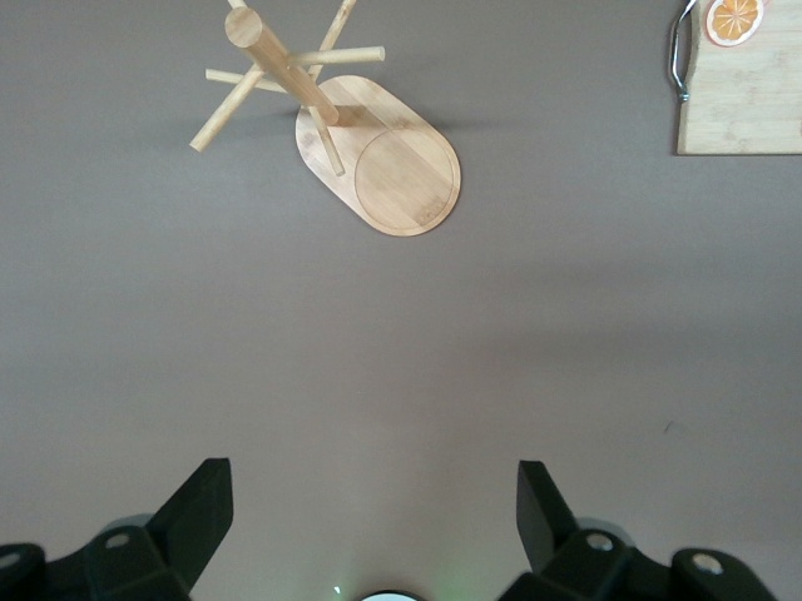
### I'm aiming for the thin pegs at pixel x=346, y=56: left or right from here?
Left

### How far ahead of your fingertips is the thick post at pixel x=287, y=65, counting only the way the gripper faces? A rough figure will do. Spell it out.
Two hundred thirty-one millimetres

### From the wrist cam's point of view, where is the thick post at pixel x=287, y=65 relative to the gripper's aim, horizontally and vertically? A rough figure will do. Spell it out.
Left by eighty-one millimetres / up by two hundred twenty-nine millimetres

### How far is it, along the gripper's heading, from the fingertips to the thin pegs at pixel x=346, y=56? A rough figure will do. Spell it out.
Two hundred eleven millimetres

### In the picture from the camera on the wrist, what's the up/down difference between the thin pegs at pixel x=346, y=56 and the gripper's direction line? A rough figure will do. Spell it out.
Up by two hundred twenty-seven millimetres

